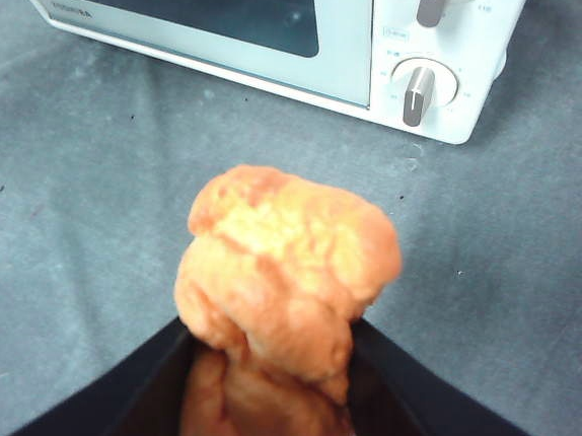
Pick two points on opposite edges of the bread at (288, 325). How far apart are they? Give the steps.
Physical span ≈ 4.1 cm
Edges: (175, 302), (352, 338)
Span in pixels = √((352 - 175)² + (338 - 302)²) = 181 px
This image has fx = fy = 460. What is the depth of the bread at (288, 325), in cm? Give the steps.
Distance = focal length × physical span / span in pixels = 460 × 4.1 / 181 = 10.4 cm
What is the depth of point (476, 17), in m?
0.204
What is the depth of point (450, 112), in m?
0.266
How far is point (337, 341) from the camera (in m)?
0.098
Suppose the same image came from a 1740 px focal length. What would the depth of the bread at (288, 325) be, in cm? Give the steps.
Distance = focal length × physical span / span in pixels = 1740 × 4.1 / 181 = 39.4 cm
